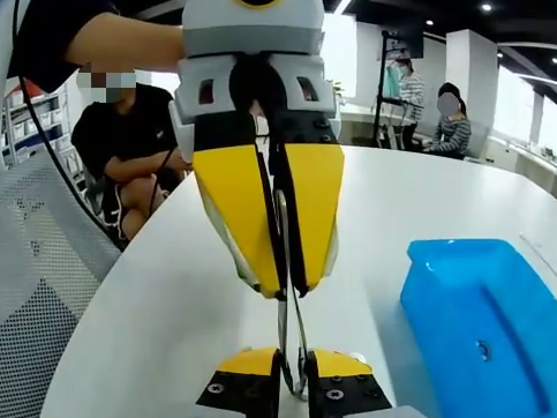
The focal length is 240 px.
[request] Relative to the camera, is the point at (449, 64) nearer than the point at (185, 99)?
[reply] No.
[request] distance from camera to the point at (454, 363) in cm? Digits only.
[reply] 8.7
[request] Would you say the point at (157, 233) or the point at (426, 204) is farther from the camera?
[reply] point at (426, 204)
